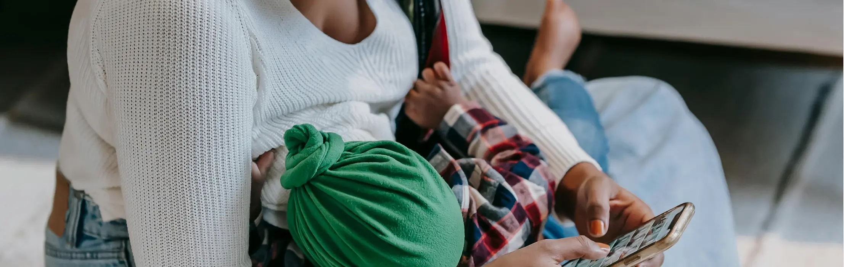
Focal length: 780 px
**Camera distance of the knot on green hat seen at column 309, row 154? No need to be exact. Tell me briefly.**
That's 26 inches.

**Find the distance between the point at column 97, row 172 and the camera. No need to be exact. Tell me briefly.**
Close to 30 inches.

**How far does the point at column 537, row 177 lie from the point of view of this shot? No need to be exact. Tell me briefly.**
Close to 33 inches.

**Quick one: depth of the point at column 98, row 200? No need to be exact. Tell me briefly.**
Approximately 32 inches.

